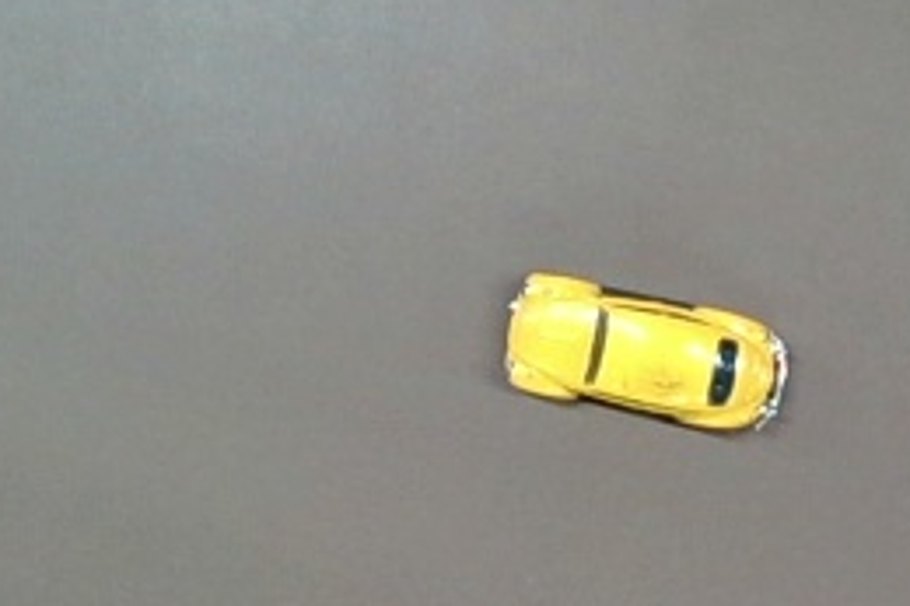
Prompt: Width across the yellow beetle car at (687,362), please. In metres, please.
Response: About 0.043 m across.

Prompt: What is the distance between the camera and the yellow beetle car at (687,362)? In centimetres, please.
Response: 51.1 cm.

